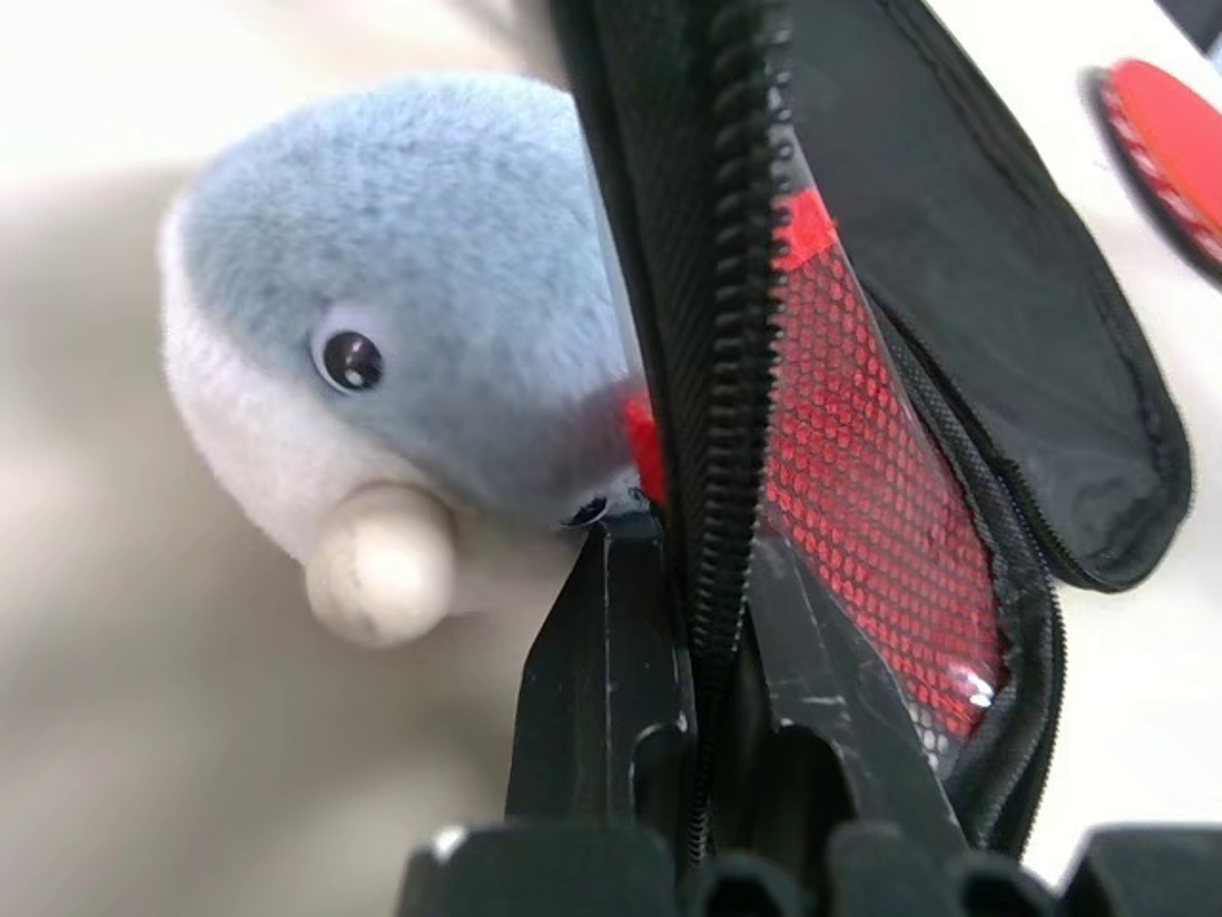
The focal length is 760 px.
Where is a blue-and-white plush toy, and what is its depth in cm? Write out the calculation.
Pixel: (396, 367)
Edges: (341, 97), (447, 612)
Size in the image = sqrt((447 - 341)**2 + (612 - 97)**2) = 526 px
Physical size ~ 6.7 cm
Distance from the camera = focal length * physical size / size in the image = 760 * 6.7 / 526 = 9.7 cm
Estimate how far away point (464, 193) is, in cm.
9.1
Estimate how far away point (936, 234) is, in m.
0.260
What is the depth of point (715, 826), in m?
0.068
